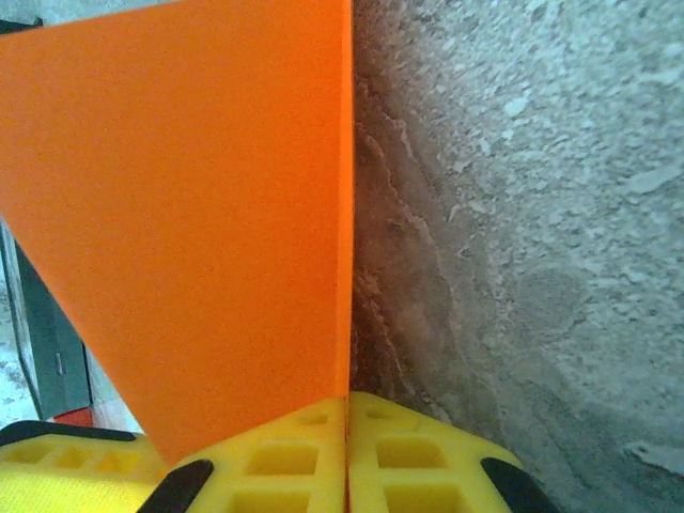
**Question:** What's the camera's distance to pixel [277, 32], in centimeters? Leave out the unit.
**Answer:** 9.6

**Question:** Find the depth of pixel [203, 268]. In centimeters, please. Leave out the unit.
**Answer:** 10.7

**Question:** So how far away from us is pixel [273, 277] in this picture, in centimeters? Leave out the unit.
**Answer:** 10.4

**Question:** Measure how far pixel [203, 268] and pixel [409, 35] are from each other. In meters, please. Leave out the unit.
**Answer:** 0.072

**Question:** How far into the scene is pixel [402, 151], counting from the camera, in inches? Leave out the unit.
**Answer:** 3.4

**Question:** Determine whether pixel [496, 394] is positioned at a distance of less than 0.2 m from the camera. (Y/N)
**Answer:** Y

